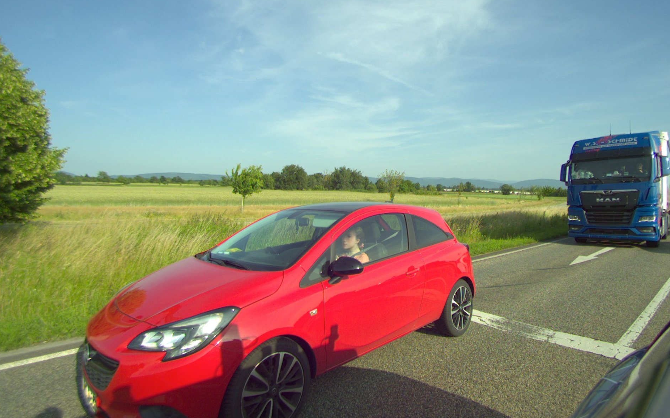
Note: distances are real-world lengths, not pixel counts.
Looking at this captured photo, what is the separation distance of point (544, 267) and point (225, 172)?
25943mm

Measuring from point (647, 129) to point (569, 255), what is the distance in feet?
23.1

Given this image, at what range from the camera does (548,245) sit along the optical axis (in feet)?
38.7

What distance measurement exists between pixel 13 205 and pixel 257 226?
11.9 m

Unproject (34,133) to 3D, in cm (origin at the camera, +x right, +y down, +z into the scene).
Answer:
(-971, -235, 1118)

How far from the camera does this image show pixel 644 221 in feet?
36.9

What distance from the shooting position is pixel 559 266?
805 centimetres

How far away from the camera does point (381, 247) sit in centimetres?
465

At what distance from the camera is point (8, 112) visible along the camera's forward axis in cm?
1035

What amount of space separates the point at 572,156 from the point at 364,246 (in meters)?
11.6

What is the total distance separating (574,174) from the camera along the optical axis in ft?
42.4

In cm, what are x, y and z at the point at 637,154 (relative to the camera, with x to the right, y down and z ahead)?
(982, -171, 1153)

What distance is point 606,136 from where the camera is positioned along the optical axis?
12.3m

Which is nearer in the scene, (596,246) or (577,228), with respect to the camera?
(596,246)

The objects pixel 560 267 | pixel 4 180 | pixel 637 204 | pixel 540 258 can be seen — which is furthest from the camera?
pixel 637 204

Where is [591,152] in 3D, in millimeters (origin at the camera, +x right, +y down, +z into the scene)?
(8960, -1904, 12382)

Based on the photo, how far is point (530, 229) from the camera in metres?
17.8

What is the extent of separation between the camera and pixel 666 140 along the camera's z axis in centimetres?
1294

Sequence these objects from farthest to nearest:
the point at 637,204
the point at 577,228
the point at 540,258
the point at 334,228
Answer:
the point at 577,228 > the point at 637,204 > the point at 540,258 > the point at 334,228

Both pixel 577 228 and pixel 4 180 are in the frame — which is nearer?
pixel 4 180

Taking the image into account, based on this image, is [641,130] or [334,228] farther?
[641,130]

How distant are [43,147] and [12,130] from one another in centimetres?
294

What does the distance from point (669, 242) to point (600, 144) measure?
414cm
